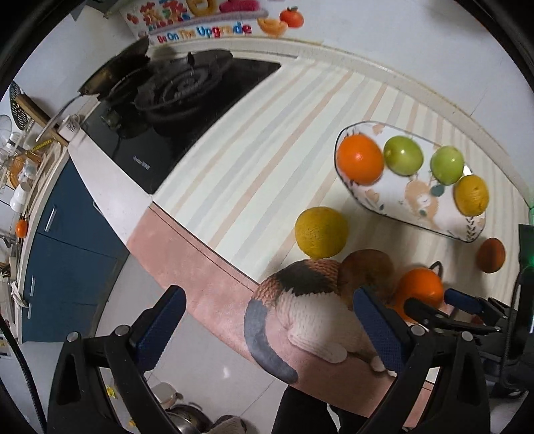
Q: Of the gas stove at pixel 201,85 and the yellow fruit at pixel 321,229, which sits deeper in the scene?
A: gas stove
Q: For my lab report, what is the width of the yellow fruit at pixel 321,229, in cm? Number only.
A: 5.6
